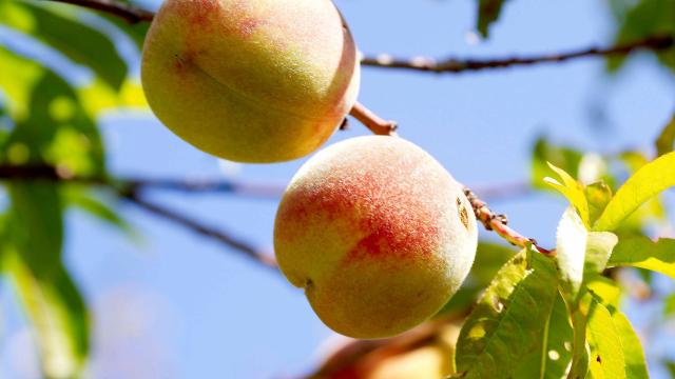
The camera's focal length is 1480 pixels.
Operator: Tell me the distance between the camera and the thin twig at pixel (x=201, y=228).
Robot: About 697 millimetres.
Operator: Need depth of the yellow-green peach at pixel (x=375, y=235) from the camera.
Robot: About 450 millimetres.
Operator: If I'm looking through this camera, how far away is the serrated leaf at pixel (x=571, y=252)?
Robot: That's 421 millimetres.
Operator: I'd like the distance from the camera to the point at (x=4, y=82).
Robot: It's about 737 millimetres away.
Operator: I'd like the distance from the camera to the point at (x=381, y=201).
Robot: About 454 millimetres.
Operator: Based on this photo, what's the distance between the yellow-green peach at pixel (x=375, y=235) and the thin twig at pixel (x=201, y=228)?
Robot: Close to 259 millimetres.
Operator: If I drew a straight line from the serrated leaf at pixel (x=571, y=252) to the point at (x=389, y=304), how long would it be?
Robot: It's about 62 millimetres.
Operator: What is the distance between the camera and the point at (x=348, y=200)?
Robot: It's about 455 millimetres away.
